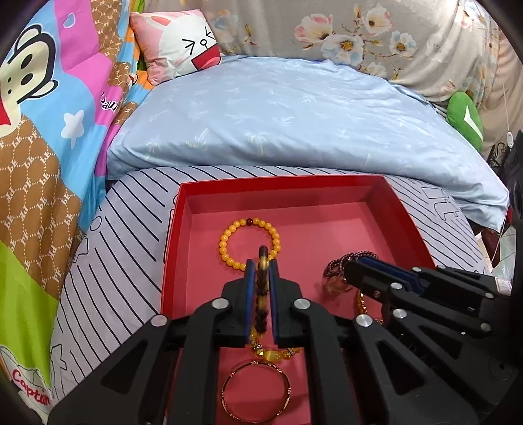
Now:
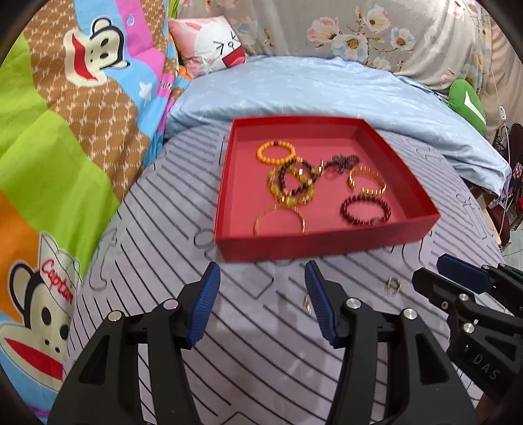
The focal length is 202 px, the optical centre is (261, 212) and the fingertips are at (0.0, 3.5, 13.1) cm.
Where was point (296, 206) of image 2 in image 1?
[279, 361]
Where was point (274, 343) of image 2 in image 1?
out of view
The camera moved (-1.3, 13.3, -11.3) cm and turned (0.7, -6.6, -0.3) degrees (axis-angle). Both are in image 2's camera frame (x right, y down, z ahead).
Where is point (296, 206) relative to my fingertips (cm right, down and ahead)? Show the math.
Same point in image 1: (279, 361)
Lens distortion: too large to triangulate
Estimated depth ≈ 24.4 cm
Right of the camera ≈ 4.4 cm
Down from the camera ≈ -0.7 cm
From the fingertips = (right, down, depth) − fingertips = (4.4, -0.7, 24.4) − (0.0, 3.5, 13.1) = (4.4, -4.2, 11.3) cm
Between the fingers? no
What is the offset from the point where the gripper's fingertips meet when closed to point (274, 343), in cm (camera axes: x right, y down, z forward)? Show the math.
Same point in image 1: out of view, so can't triangulate
Estimated depth ≈ 14.9 cm
Right of the camera ≈ 1.1 cm
Down from the camera ≈ 11.5 cm
From the fingertips = (right, down, depth) − fingertips = (1.1, 11.5, 14.9) − (0.0, 3.5, 13.1) = (1.1, 8.0, 1.8) cm
Between the fingers? no
